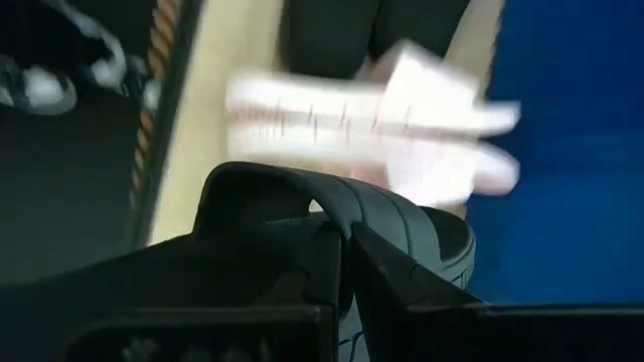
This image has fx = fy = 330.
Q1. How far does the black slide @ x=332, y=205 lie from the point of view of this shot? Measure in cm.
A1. about 10.3 cm

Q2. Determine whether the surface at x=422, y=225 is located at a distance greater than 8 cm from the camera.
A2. yes

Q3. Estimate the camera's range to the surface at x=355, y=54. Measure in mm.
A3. about 305 mm

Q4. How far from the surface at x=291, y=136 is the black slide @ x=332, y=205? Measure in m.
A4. about 0.144 m

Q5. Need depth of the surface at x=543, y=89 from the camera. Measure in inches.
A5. about 11.6 in

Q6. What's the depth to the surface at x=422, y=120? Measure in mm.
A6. about 251 mm

